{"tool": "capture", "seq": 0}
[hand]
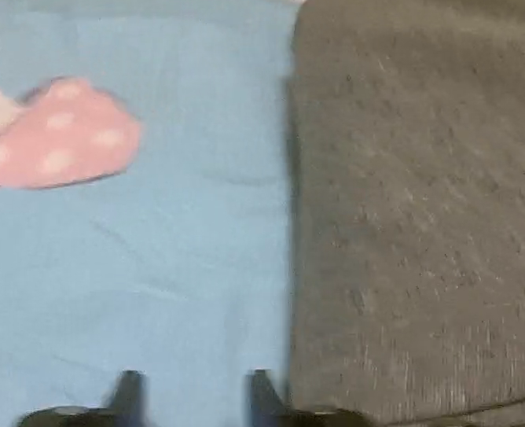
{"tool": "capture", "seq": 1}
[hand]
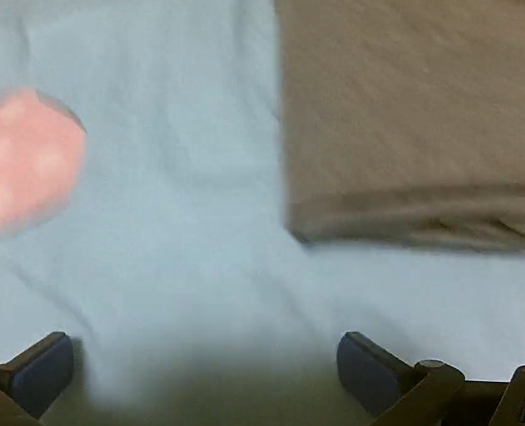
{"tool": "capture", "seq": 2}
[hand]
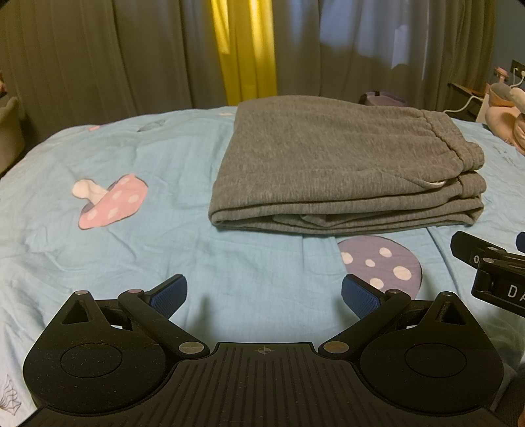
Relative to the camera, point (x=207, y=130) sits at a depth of 0.401 meters.
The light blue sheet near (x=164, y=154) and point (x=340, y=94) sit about 1.105 meters from each other.
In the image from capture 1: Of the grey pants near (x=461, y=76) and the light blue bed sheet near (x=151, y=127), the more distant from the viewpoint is the light blue bed sheet.
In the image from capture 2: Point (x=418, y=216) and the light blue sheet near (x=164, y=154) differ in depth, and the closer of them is point (x=418, y=216).
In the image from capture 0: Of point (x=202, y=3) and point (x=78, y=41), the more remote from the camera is point (x=202, y=3).
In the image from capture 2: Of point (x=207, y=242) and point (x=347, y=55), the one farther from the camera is point (x=347, y=55).
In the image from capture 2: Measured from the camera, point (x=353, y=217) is 0.246 meters away.
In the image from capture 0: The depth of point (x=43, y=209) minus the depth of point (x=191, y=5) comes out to -0.167 meters.
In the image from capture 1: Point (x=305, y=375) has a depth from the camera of 0.170 meters.
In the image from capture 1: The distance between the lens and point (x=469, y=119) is 0.188 meters.
